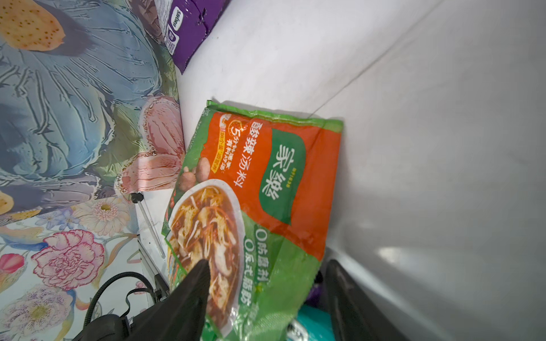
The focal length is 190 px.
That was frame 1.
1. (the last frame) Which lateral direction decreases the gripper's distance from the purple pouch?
left
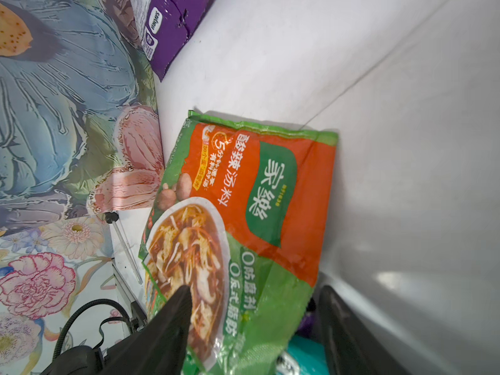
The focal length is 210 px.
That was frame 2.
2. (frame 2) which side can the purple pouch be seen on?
left
